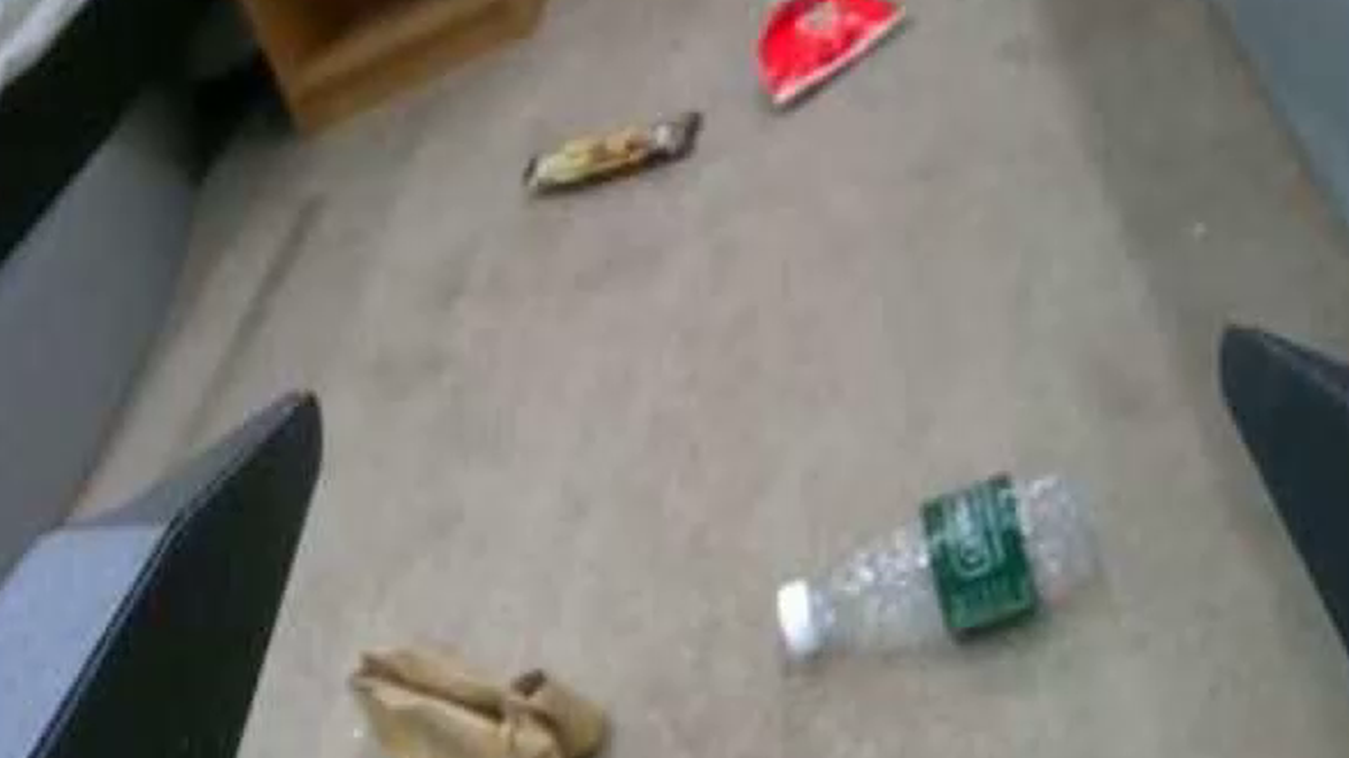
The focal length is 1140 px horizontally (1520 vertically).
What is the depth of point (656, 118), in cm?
130.5
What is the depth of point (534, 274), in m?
1.172
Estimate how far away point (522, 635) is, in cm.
80.7
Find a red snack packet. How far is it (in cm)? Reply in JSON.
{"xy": [835, 17], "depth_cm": 121.8}
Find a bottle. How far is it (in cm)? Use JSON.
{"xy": [996, 550], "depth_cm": 62.2}
